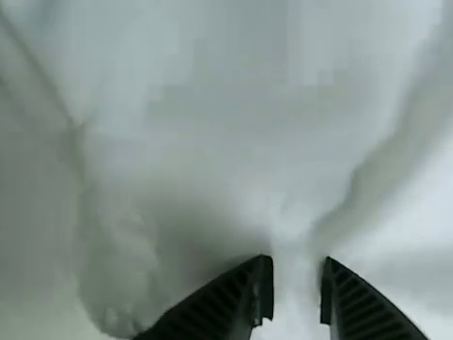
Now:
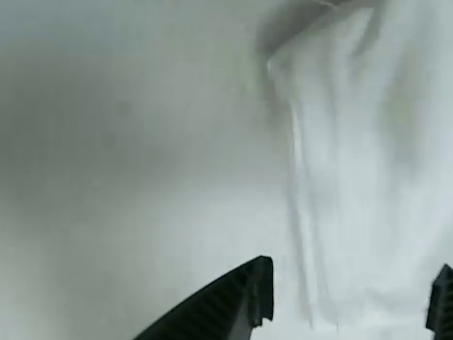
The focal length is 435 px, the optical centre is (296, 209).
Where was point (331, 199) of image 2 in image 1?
hidden
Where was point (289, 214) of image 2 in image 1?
hidden
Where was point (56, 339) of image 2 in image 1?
out of view
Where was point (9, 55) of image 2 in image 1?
out of view
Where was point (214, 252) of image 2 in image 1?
out of view
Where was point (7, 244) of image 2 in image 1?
out of view
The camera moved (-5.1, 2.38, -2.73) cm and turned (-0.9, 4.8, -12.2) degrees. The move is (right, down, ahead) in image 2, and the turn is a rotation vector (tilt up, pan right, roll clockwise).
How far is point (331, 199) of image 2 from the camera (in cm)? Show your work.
Match in image 1: hidden, so can't triangulate
Estimated depth ≈ 16.3 cm
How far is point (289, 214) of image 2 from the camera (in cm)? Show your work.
Match in image 1: hidden, so can't triangulate
Estimated depth ≈ 16.5 cm
